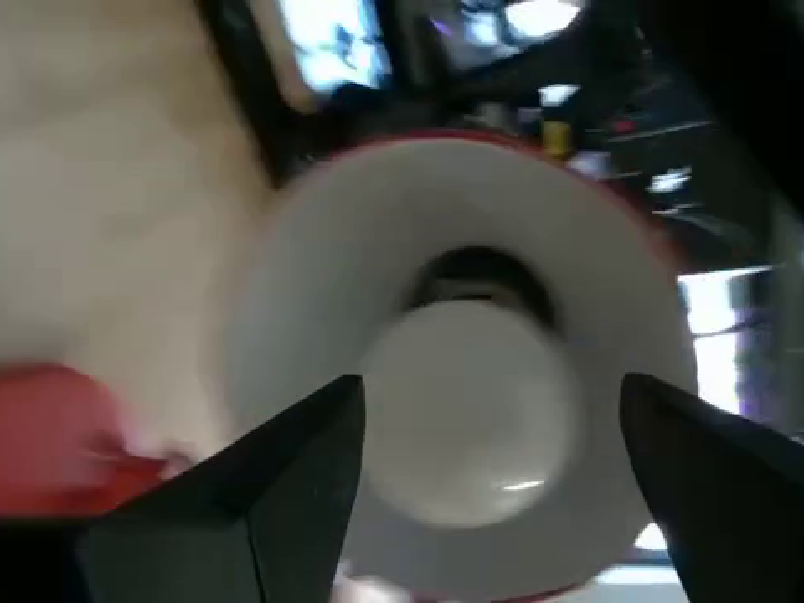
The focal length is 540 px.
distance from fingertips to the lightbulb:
0.044 metres
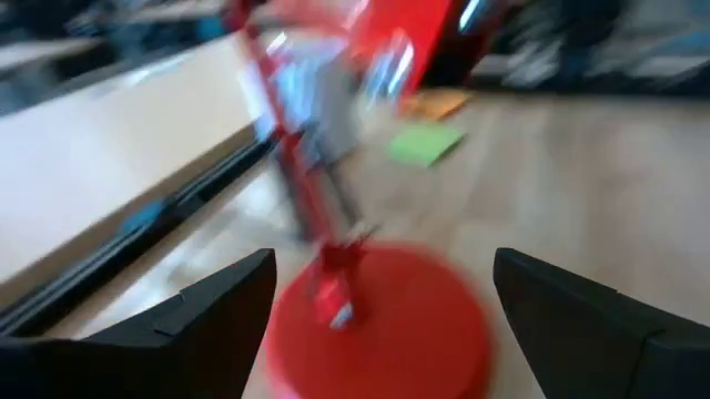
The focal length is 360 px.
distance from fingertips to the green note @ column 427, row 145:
0.358 metres
